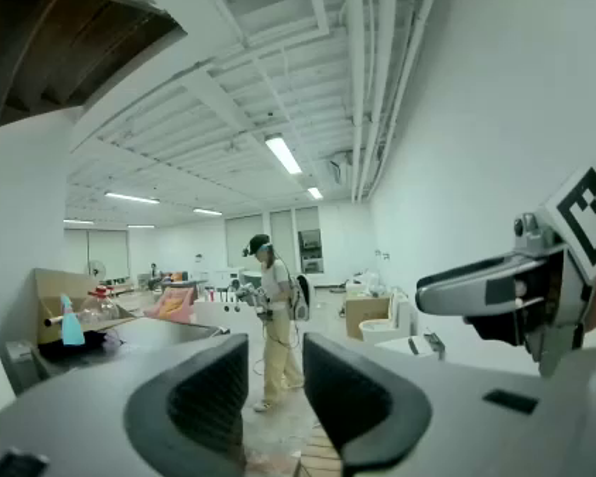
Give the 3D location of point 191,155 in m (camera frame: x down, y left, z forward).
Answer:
(-1.224, 1.553, 2.768)

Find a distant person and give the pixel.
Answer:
[277, 325]

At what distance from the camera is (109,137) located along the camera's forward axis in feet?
5.833

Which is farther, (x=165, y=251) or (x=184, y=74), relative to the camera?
(x=165, y=251)

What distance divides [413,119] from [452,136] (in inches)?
30.09

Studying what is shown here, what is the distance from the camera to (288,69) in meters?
1.456

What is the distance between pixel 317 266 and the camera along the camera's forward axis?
5.450 meters

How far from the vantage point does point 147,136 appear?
2004 millimetres

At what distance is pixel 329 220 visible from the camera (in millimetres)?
5339

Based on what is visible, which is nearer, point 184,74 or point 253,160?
point 184,74

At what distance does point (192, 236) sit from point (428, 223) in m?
5.246

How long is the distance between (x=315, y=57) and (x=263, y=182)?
3.239 meters

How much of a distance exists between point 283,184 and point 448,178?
370.0 cm

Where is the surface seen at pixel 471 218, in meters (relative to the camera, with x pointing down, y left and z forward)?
(-0.109, -1.011, 1.080)

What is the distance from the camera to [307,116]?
218.3cm

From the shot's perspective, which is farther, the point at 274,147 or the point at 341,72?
the point at 274,147

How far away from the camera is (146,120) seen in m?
1.718

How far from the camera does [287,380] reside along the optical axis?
195.4cm
